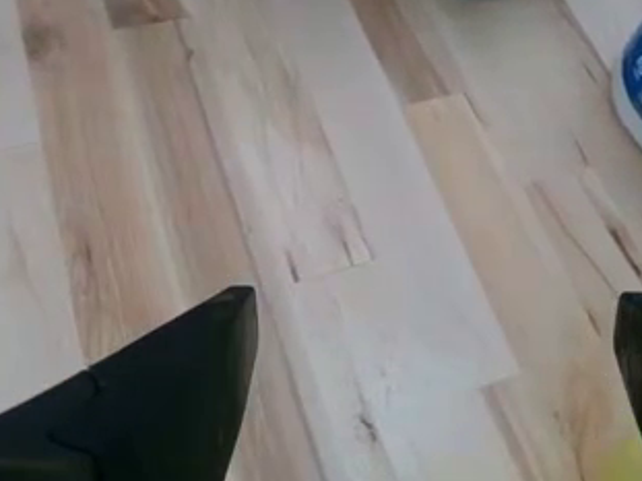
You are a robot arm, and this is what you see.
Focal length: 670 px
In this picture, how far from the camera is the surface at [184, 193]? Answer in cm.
32.2
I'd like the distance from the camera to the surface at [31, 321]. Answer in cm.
29.1
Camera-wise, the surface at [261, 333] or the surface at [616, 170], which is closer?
surface at [261, 333]
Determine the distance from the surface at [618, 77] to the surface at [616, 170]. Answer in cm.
5.5
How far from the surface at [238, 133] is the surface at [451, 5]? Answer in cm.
15.3
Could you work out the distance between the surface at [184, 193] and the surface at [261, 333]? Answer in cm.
7.7
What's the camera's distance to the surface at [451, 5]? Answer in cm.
38.6
